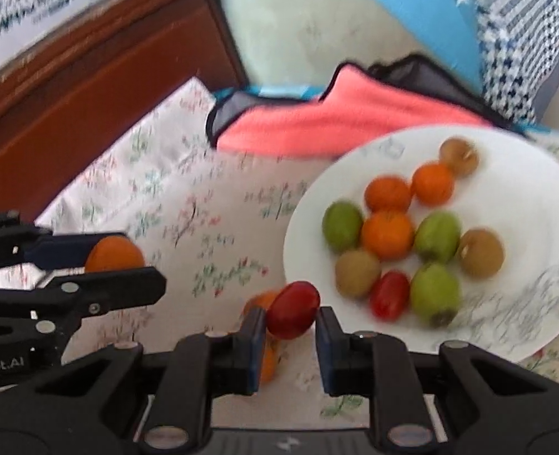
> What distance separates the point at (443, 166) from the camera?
Looks like 25.6 centimeters.
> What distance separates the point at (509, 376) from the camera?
Looks like 7.1 centimeters.
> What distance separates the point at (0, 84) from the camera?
Looks like 30.6 centimeters.
